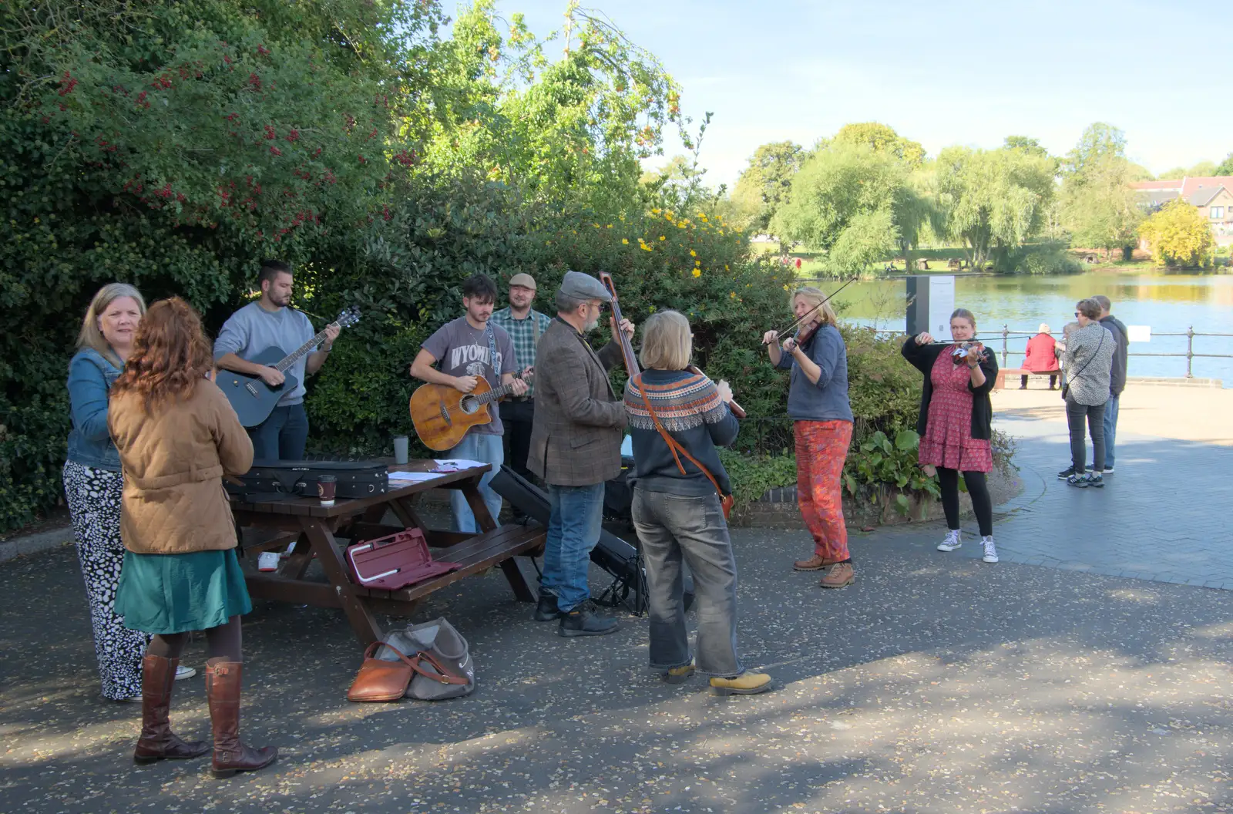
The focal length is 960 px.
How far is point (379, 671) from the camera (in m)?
4.262
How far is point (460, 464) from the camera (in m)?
5.668
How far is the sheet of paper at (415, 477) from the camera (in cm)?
519.1
